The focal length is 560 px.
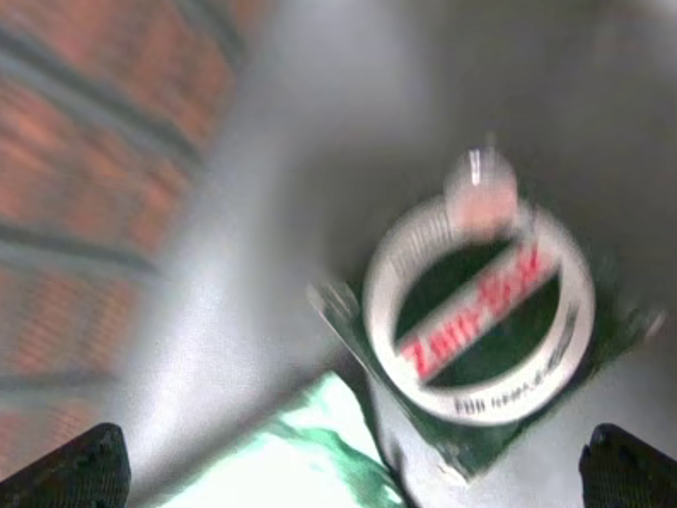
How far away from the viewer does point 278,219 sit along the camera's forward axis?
173 millimetres

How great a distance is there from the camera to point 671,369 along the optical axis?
147 mm

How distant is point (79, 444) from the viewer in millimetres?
86

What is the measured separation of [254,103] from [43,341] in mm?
92

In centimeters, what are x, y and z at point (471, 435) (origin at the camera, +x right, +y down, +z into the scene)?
(3.3, 4.4, 13.4)

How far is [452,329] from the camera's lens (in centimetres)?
13.9

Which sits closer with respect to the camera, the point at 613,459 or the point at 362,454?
the point at 613,459

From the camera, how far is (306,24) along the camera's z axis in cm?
17.6

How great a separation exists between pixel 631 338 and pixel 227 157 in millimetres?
126

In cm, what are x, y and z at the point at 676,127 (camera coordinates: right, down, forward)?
(9.5, -3.6, 15.4)

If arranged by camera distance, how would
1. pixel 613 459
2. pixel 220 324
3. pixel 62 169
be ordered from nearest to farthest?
pixel 613 459
pixel 62 169
pixel 220 324

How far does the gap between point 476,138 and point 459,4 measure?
0.142ft

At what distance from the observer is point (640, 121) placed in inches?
6.14

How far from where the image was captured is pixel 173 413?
0.564ft

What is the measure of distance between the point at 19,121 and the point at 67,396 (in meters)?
0.08

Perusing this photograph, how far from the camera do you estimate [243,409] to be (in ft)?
0.56

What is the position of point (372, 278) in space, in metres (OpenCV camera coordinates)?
(0.009, 0.007, 0.146)

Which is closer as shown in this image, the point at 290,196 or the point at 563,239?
the point at 563,239

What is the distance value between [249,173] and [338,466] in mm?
91

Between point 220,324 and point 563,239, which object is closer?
point 563,239

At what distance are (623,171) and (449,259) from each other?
6.0 centimetres

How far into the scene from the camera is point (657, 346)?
14.8cm

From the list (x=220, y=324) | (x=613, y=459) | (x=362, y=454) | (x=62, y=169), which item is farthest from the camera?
(x=220, y=324)
